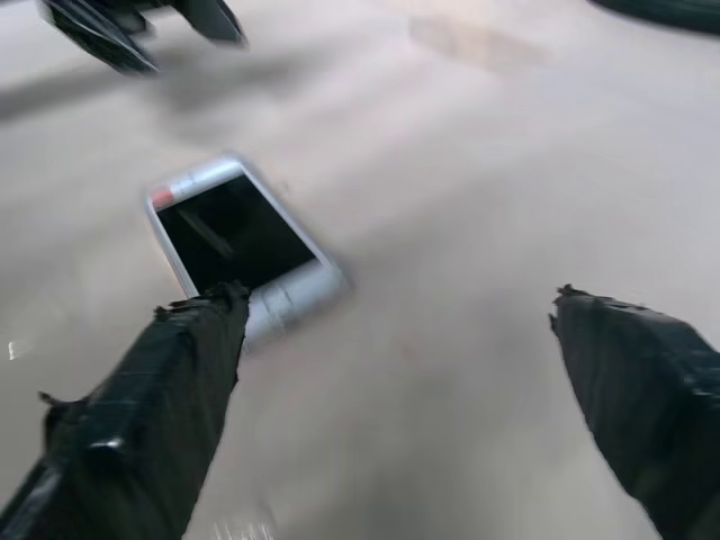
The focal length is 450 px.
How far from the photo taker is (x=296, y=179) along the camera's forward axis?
0.24 m

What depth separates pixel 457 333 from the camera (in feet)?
0.50

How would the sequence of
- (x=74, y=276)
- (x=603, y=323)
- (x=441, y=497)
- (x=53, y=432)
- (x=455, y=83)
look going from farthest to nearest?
(x=455, y=83) → (x=74, y=276) → (x=441, y=497) → (x=603, y=323) → (x=53, y=432)

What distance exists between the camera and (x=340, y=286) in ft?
0.59

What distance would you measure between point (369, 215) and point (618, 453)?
0.15 meters

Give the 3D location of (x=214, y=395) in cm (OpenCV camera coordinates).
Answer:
(-2.5, 2.3, 8.0)

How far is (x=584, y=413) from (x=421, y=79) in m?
0.25

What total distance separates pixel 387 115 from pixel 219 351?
0.22 m

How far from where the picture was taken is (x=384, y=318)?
0.17 metres

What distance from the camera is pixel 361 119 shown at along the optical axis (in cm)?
27.1

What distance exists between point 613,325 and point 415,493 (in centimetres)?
7.3

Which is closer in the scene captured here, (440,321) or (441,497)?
(441,497)

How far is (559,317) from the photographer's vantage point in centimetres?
9.9

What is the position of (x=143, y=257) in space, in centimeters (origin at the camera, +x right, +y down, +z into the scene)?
(-10.1, -0.6, 21.2)

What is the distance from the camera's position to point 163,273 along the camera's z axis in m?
0.20

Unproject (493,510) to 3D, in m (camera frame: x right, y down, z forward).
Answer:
(0.035, 0.061, 0.111)

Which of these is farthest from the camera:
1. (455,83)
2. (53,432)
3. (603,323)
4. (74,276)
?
(455,83)

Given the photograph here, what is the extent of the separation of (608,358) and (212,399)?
2.79 inches

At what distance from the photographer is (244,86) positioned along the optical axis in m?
0.31

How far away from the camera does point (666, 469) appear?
2.56 inches

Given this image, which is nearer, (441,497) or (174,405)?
(174,405)

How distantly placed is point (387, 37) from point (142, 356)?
326mm
